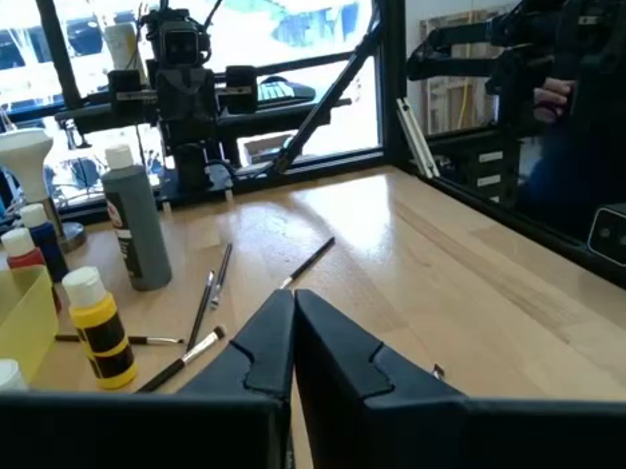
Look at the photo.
Suppose you stand behind the camera facing the same way. Which shoulder, right or left, is the small yellow bottle near x=92, y=309 closer to? Left.
Going by the picture, should the small yellow bottle near x=92, y=309 be shifted left or right to make it less off-centre? Right.
